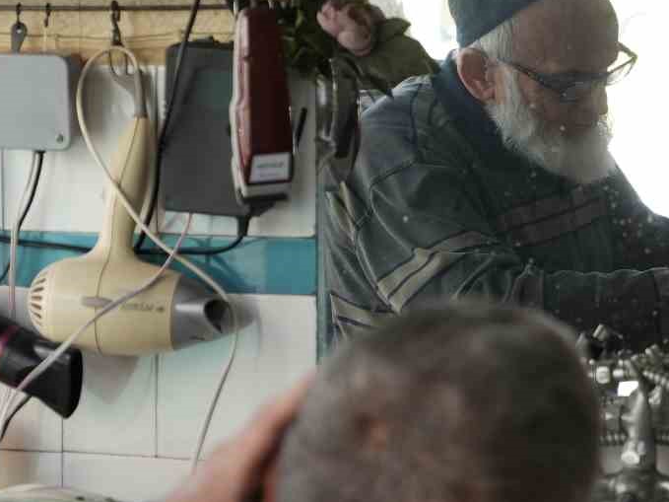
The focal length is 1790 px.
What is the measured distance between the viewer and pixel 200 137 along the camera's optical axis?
2.20 metres

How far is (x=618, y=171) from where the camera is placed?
6.85ft

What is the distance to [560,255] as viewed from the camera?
2.10m

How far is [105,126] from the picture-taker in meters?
2.26

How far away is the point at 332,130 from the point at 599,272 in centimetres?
35

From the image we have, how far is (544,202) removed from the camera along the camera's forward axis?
2.11 meters

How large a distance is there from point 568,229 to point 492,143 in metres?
0.13

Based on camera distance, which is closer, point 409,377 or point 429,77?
point 409,377

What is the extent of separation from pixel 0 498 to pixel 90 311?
0.26 m

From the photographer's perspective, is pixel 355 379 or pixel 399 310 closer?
pixel 355 379

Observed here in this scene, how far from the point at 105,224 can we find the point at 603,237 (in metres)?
0.61

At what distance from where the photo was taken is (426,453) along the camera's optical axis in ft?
3.38

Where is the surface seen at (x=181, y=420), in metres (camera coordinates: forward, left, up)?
(2.25, 0.19, -0.21)

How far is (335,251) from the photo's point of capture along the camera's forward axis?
2186mm

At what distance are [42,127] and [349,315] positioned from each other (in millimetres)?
453

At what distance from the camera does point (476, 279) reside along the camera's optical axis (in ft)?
6.94

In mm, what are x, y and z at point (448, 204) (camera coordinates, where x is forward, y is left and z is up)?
(2121, -134, 54)

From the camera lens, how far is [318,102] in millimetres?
2155

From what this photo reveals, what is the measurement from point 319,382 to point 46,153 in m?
1.25

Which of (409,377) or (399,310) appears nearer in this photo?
(409,377)

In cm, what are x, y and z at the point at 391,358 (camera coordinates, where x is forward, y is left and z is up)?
(106, -3, -6)
